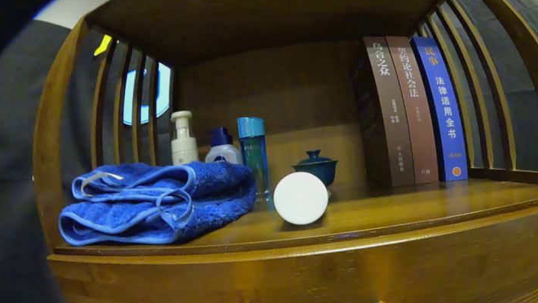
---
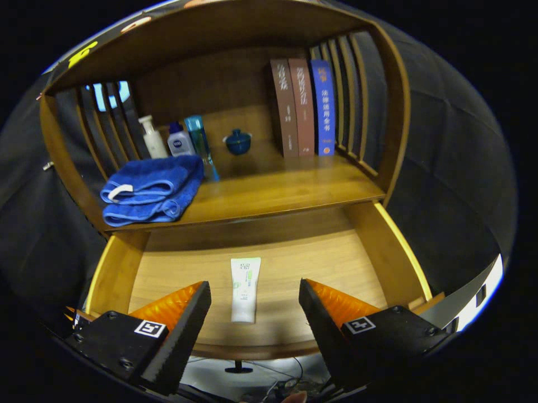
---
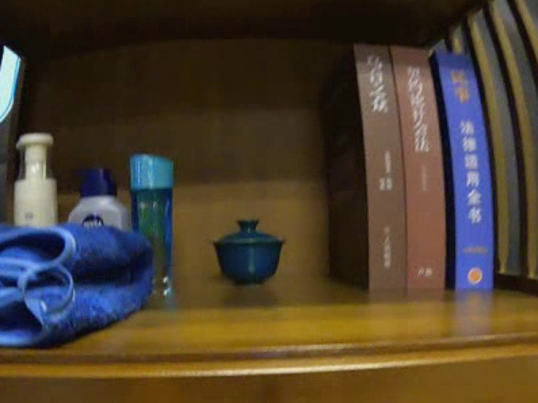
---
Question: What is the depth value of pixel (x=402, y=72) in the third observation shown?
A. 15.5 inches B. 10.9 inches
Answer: A

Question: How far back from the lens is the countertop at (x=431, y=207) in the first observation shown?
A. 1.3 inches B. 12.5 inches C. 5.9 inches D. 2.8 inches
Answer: C

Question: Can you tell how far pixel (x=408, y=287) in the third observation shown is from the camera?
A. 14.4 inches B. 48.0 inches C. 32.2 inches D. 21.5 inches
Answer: A

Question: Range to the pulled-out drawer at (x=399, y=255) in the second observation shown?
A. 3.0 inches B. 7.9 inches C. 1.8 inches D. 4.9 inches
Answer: B

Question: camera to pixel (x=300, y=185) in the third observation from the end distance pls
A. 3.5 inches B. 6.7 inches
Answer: B

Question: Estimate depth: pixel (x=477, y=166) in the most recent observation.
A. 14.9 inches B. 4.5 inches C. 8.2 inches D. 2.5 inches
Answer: A

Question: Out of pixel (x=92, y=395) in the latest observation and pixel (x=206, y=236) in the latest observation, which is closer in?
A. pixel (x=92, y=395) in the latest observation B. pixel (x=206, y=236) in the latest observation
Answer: A

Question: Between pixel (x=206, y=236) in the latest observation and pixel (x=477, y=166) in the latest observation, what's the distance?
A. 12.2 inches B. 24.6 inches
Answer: A

